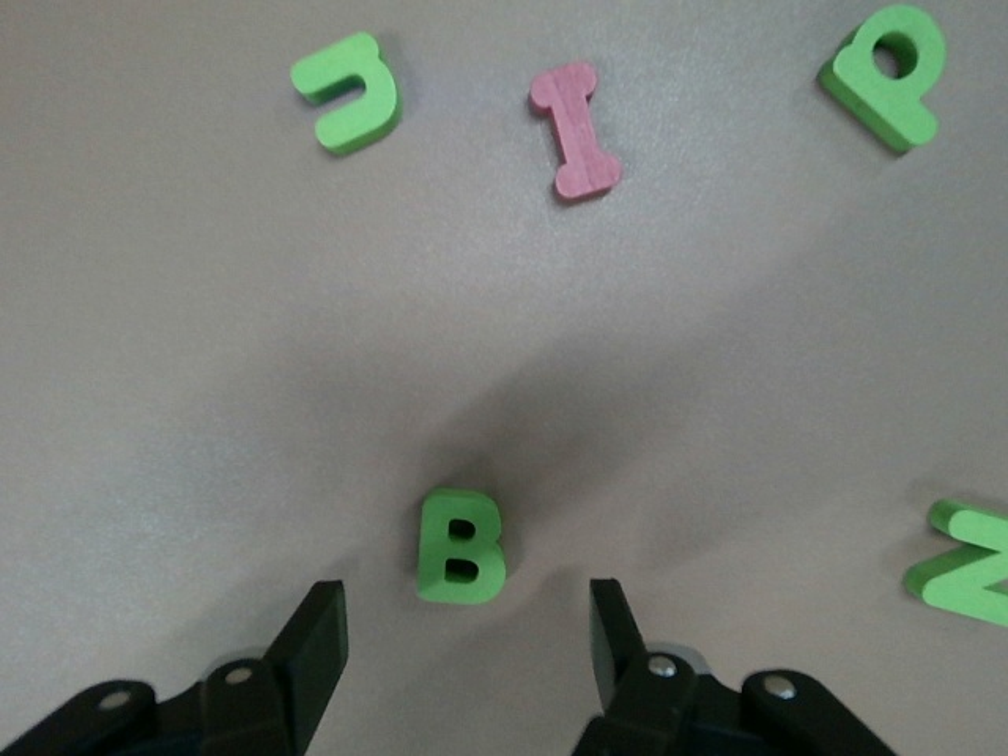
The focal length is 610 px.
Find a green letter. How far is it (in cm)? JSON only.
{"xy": [463, 570], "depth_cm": 17.5}
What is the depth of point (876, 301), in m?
0.166
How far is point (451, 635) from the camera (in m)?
0.180
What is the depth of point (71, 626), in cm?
18.1
